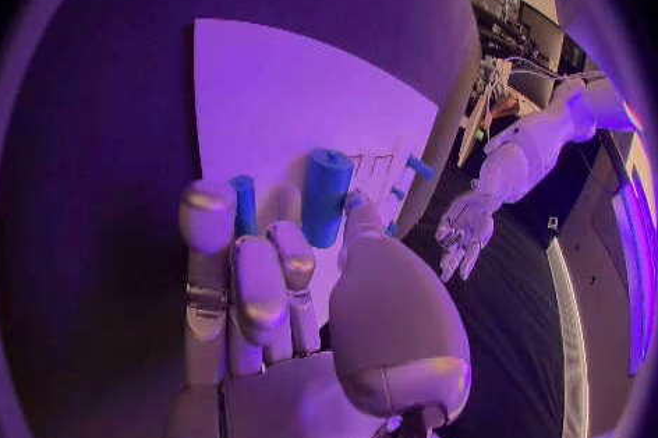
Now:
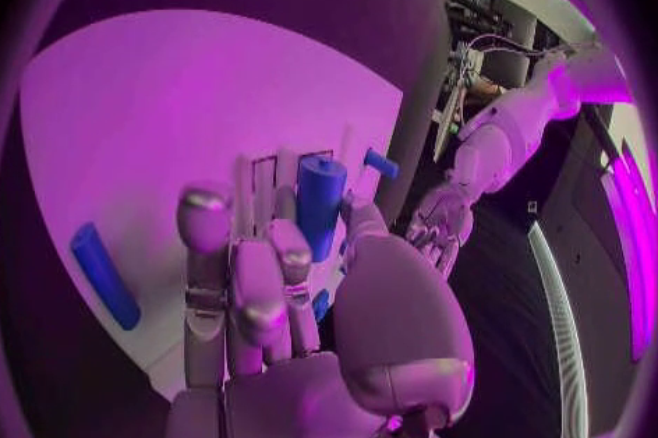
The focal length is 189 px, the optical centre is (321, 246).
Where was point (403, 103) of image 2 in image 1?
[437, 117]
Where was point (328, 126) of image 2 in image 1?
[385, 133]
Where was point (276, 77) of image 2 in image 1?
[361, 95]
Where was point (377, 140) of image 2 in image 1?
[414, 146]
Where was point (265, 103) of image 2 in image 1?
[352, 114]
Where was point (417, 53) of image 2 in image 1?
[451, 70]
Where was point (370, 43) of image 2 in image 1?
[418, 68]
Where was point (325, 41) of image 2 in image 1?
[391, 69]
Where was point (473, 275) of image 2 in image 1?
[491, 283]
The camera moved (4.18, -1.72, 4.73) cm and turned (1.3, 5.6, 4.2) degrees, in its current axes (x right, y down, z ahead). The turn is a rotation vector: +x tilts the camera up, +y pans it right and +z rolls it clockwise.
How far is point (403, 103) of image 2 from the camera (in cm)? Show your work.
In image 1: (437, 117)
Lens distortion: too large to triangulate
Depth ≈ 28.6 cm
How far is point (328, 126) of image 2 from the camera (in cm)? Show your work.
In image 1: (385, 133)
Lens distortion: too large to triangulate
Depth ≈ 16.2 cm
